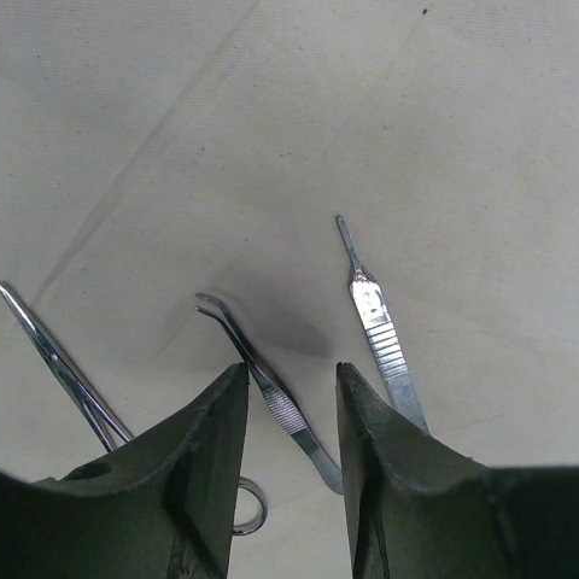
Ignoring left-right and up-down, how far ahead of the fingers along the tool axis is the thin pointed metal instrument at pixel (363, 286)? Report lengths in centimetres.
=> 2.1cm
Left or right of the claw is the thin pointed metal instrument at pixel (363, 286)?
=> right
